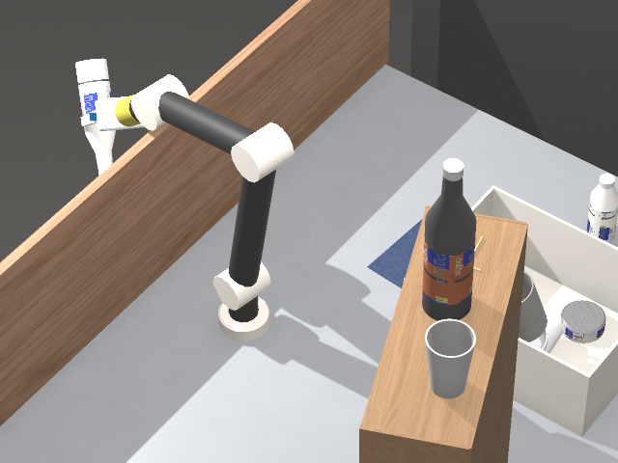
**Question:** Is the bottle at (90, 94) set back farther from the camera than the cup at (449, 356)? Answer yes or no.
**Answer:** yes

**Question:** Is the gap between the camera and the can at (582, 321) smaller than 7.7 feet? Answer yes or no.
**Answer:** no

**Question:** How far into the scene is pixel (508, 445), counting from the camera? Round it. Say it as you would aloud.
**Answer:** thirteen feet

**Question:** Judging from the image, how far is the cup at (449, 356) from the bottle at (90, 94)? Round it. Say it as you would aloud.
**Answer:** four feet

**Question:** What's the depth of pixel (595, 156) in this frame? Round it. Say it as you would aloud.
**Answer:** fifteen feet

